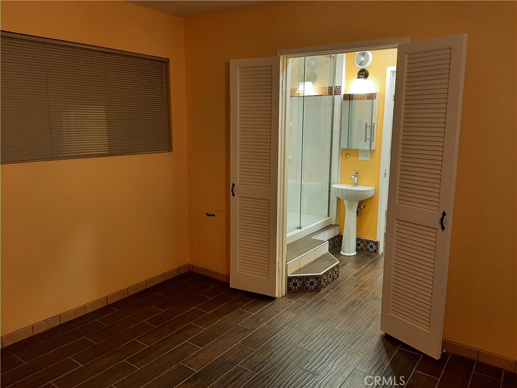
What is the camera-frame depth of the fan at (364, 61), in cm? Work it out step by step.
Edges: (354, 59), (372, 59)
Real span across the view: about 20.6 cm
Apparent span = 372 - 354 = 18 px
Focal length: about 390 px
Distance from the camera = focal length * real span / apparent span = 390 * 20.6 / 18 = 446.3 cm
